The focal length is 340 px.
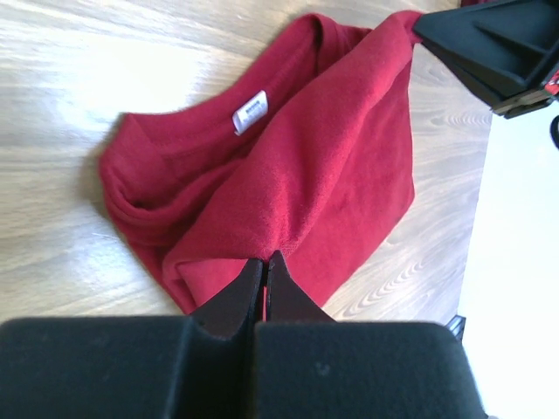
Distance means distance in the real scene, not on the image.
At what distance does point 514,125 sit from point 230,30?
0.62 m

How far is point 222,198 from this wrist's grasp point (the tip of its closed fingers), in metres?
0.04

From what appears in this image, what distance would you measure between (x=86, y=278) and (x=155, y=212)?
49 millimetres

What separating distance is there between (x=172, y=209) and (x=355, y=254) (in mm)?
199

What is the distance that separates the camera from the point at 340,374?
0.099 ft

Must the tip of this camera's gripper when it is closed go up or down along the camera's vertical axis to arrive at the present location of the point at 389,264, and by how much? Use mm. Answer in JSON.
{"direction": "down", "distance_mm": 48}

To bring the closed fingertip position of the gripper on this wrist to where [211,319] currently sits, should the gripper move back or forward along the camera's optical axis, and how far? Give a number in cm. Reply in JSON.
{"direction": "back", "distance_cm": 7.4}

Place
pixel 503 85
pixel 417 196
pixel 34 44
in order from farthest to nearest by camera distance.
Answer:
pixel 417 196 → pixel 503 85 → pixel 34 44

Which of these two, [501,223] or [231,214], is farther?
[501,223]

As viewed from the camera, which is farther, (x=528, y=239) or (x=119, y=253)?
(x=528, y=239)

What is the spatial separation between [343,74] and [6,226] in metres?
0.18

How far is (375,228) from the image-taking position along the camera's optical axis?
344 millimetres

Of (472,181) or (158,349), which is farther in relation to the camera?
(472,181)

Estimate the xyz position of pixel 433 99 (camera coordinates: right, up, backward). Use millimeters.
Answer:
(194, 146, -433)

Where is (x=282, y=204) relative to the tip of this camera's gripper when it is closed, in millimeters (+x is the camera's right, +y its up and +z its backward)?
(7, 23, -10)

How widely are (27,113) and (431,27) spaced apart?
0.773 ft

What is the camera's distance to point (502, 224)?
662 mm

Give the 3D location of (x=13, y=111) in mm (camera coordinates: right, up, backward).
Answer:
(-113, 43, -143)

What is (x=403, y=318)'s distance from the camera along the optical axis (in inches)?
20.27

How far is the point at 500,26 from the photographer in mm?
216

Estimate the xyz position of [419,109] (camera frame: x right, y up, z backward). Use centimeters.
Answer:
(16.7, 12.6, -41.1)

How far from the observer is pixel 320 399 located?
0.096 ft

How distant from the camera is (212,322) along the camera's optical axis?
0.240 ft

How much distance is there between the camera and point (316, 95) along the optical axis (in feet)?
0.62

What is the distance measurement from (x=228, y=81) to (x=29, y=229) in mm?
135

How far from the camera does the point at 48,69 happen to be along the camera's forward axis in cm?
14.8

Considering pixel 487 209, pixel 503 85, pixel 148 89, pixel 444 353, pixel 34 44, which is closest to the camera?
pixel 444 353
